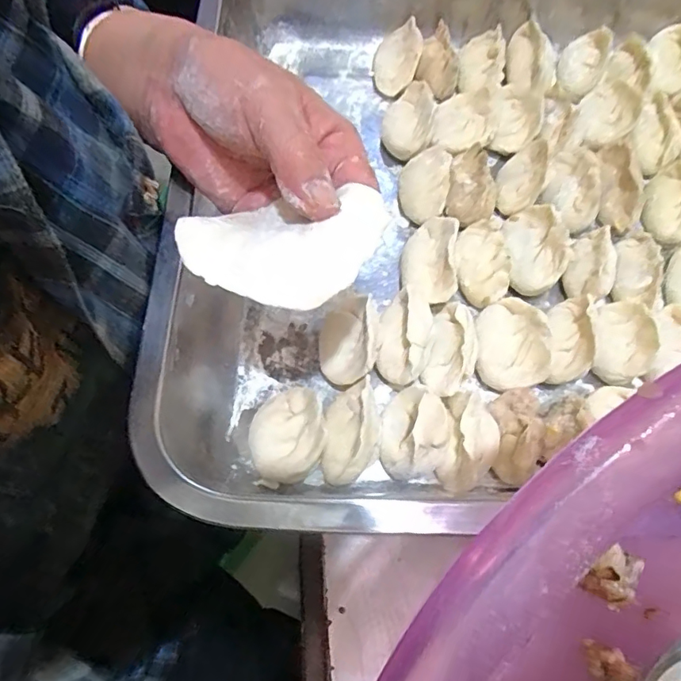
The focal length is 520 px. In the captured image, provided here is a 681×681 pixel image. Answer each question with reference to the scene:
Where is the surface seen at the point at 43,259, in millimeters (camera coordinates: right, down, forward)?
(-108, -29, 196)

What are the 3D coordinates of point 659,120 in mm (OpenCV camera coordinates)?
(225, -154, 369)

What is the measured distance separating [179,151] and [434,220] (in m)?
0.157

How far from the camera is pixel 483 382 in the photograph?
11.71 inches

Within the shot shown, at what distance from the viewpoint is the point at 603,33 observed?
15.13 inches

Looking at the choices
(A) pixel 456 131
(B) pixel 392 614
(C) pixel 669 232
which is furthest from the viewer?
(A) pixel 456 131

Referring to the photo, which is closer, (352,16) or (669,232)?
(669,232)

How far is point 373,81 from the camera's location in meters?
0.409

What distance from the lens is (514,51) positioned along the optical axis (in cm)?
41.7

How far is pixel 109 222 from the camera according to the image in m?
0.228

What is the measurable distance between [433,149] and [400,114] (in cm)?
4.2

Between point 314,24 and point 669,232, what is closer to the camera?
point 669,232

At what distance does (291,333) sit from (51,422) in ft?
0.466

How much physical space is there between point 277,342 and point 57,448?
0.133 meters

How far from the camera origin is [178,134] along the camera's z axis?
0.827 feet

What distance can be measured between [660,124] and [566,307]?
170mm

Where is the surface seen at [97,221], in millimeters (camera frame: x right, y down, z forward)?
(-100, -49, 224)

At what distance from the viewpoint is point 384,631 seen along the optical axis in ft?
0.805

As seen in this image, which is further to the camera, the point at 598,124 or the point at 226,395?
the point at 598,124

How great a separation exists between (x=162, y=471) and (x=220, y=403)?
0.263 feet

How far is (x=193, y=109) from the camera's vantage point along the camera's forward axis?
236 millimetres

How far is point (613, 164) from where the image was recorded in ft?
1.160

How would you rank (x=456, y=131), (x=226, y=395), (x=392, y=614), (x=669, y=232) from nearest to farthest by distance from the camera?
(x=392, y=614) → (x=226, y=395) → (x=669, y=232) → (x=456, y=131)
